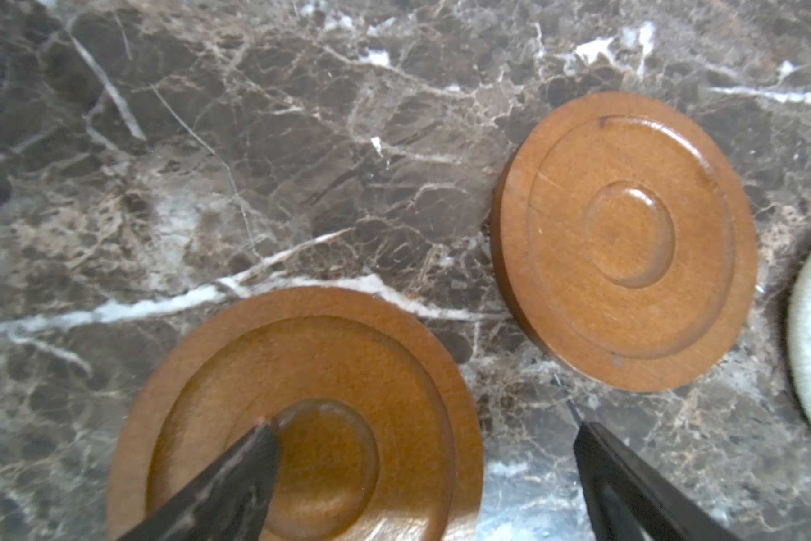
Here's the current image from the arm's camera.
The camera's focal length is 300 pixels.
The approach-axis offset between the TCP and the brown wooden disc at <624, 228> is 55 mm.
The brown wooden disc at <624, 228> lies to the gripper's right.
